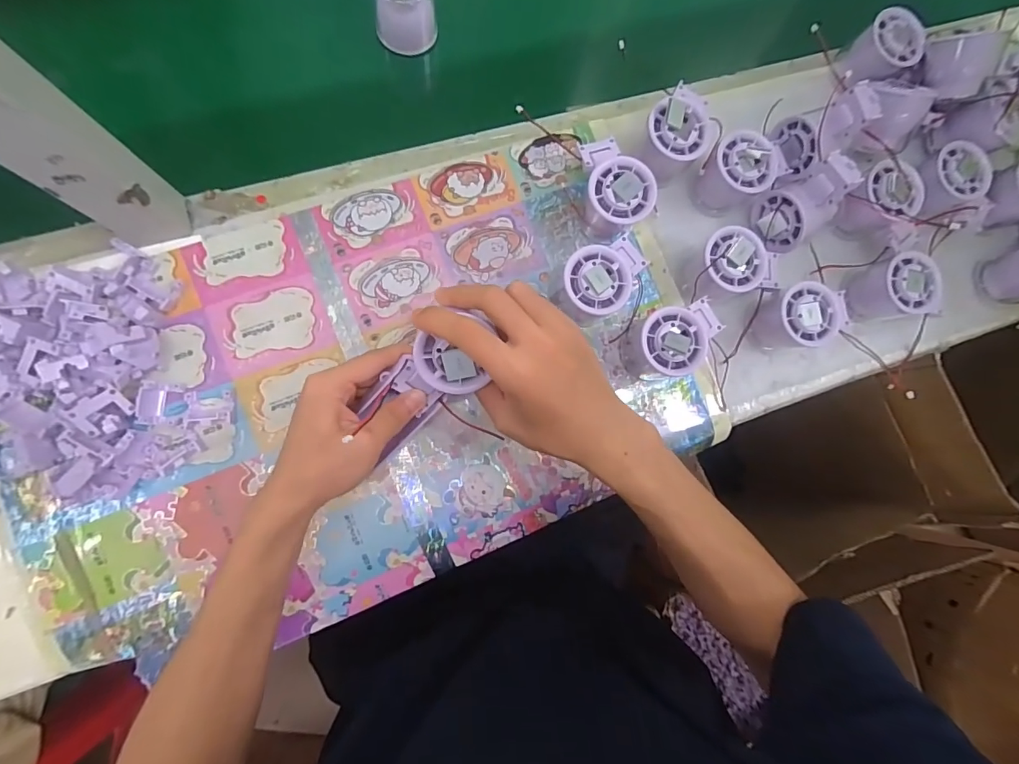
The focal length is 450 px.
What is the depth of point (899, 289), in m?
0.413
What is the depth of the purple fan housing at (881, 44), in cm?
45.9
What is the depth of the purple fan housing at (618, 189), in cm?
41.2
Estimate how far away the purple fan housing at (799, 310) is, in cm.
42.6
